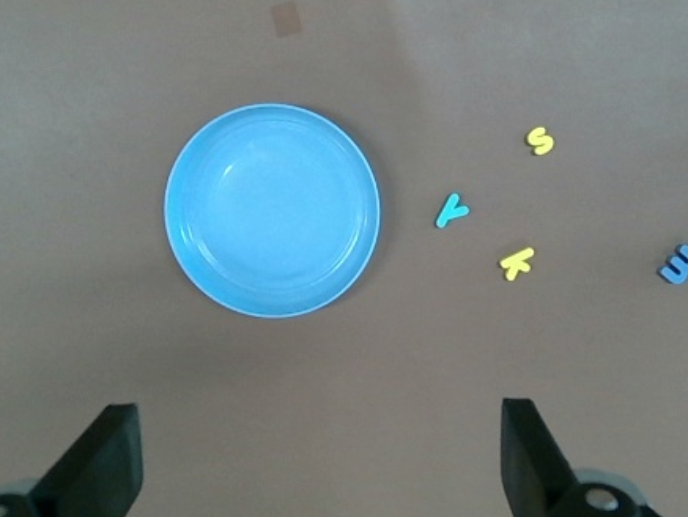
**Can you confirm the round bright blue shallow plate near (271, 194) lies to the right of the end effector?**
no

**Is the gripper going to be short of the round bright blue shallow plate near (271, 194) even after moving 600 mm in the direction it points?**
no

